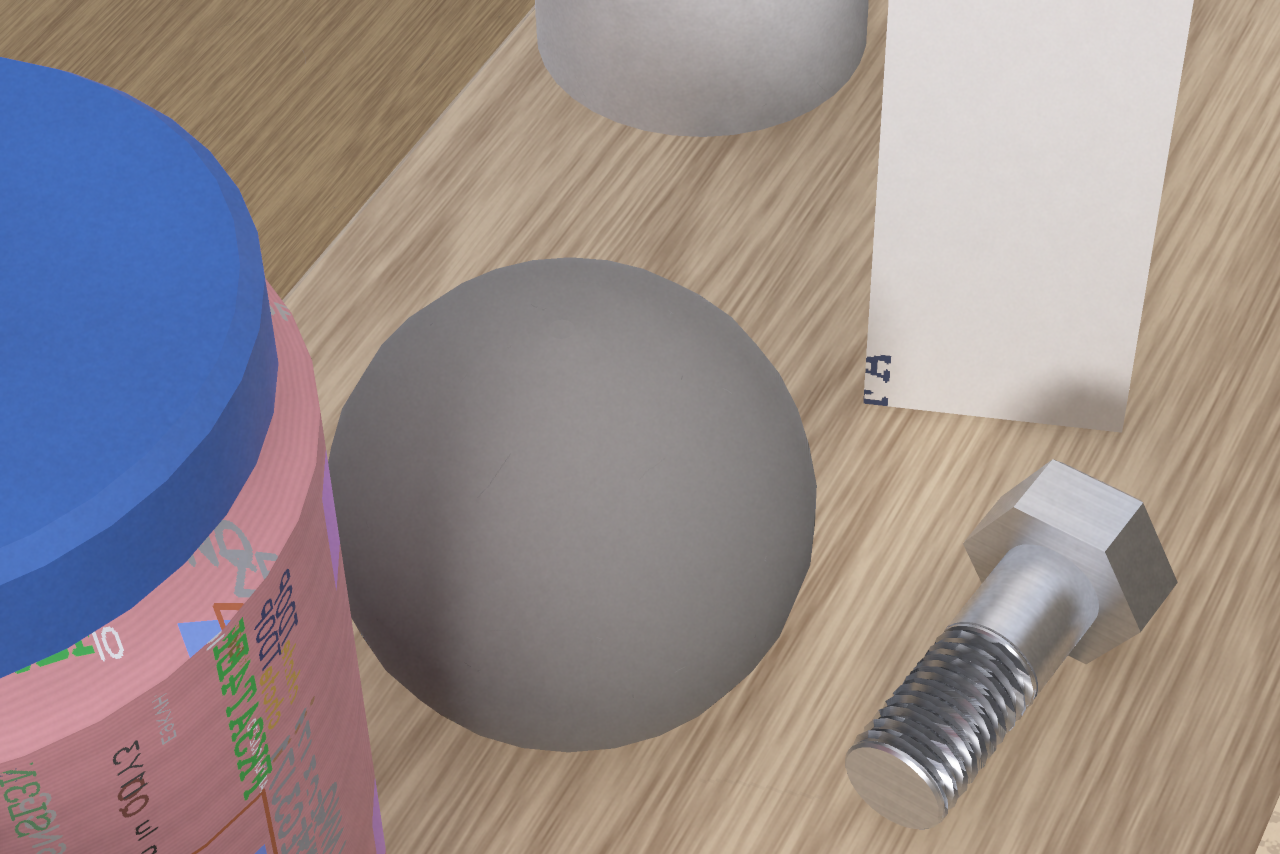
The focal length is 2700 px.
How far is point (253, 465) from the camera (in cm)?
24.7
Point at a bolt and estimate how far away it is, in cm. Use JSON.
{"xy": [1012, 636], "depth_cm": 36.7}
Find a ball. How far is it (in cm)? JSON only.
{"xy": [571, 504], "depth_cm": 33.4}
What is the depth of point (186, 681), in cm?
24.2
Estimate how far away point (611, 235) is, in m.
0.45
